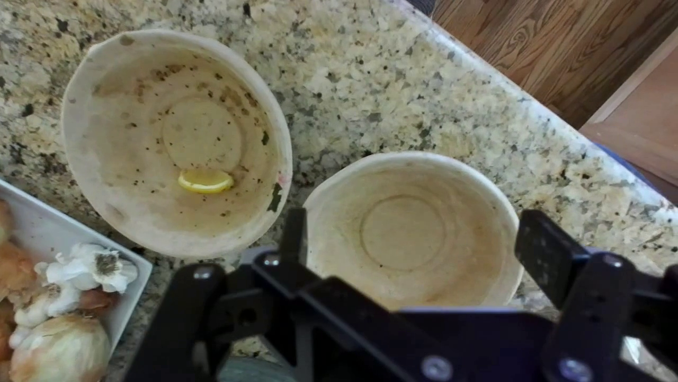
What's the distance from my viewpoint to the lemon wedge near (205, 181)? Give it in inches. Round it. ~16 in
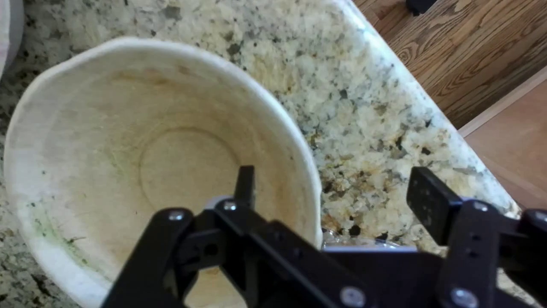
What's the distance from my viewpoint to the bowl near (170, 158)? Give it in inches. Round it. ~10 in
